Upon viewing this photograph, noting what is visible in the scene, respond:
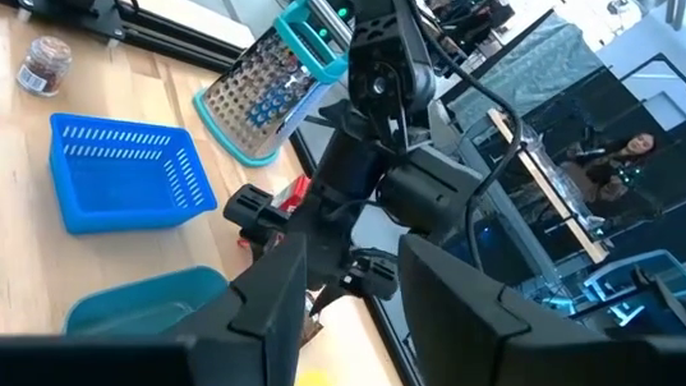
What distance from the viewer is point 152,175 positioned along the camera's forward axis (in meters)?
0.485

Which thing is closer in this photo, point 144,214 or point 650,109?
point 144,214

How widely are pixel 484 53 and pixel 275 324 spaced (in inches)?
195.71

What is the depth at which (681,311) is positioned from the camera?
3.009 m

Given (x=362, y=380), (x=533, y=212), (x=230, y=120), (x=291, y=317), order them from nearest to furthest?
(x=291, y=317) < (x=362, y=380) < (x=230, y=120) < (x=533, y=212)

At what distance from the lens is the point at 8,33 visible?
1.458 ft

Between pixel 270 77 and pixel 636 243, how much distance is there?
152.00 inches

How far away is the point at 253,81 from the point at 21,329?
402mm

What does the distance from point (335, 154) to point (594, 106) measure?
4.132 metres

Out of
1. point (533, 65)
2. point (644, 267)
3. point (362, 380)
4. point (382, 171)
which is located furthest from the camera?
point (533, 65)

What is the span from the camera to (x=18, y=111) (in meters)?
0.405

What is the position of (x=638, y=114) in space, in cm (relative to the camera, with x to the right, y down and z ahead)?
(245.7, -65.9, 358.0)

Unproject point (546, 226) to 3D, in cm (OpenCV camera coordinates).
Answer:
(149.9, 24.8, 317.0)

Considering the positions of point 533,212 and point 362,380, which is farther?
point 533,212

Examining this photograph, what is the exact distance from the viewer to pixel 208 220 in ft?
1.689

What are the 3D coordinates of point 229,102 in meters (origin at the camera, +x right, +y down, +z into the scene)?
(-0.170, -0.135, 0.606)

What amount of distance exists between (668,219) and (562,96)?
53.11 inches

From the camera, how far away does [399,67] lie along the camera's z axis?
0.329 meters

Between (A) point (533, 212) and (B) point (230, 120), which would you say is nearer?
(B) point (230, 120)

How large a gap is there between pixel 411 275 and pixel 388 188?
25.9 centimetres

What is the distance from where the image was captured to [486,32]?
3.888 meters

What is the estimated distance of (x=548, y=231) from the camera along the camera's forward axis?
125.62 inches

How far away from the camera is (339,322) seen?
58.9cm
